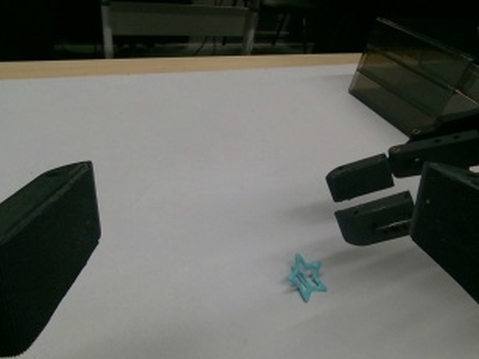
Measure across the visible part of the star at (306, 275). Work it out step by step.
Real size ≈ 2.6 cm
Opposite edges: (295, 256), (315, 291)
Size in the image = √((315 - 295)² + (291 - 256)²) = 40 px
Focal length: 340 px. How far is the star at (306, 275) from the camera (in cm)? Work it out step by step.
Depth = focal length × real size / size in the image = 340 × 2.6 / 40 = 22.1 cm
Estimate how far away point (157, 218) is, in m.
0.25
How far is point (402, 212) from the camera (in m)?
0.19
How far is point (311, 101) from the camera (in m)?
0.44
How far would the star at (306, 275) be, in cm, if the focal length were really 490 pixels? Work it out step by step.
Depth = focal length × real size / size in the image = 490 × 2.6 / 40 = 31.9 cm
